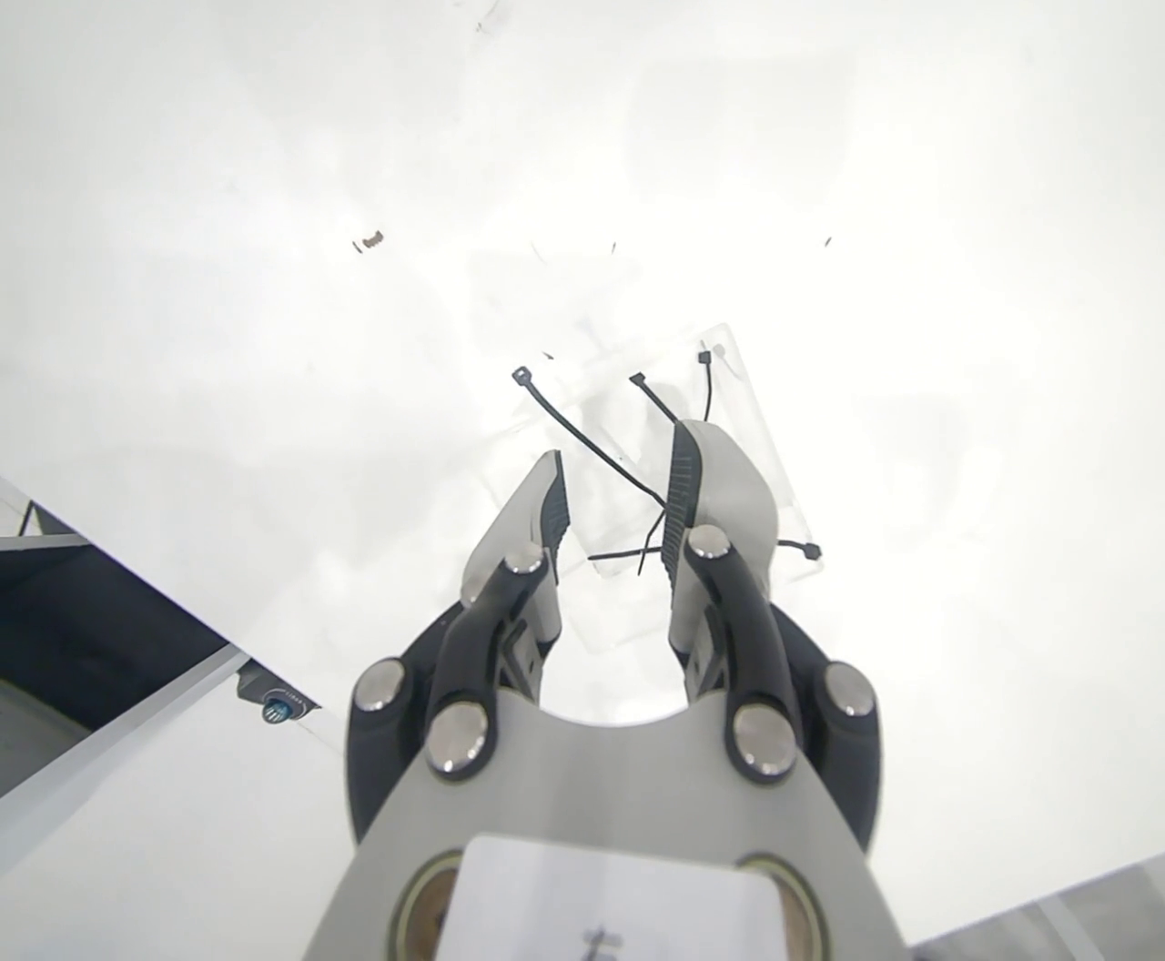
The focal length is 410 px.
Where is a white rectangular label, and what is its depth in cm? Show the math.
Position in the image: (523, 899)
Opposite edges: (452, 898), (779, 898)
Size in pixels = 779 − 452 = 327 px
Real size ≈ 3.5 cm
Depth = focal length × real size / size in pixels = 410 × 3.5 / 327 = 4.4 cm
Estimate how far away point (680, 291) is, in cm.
15.6
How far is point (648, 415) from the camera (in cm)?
17.1
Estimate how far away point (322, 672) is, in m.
0.216
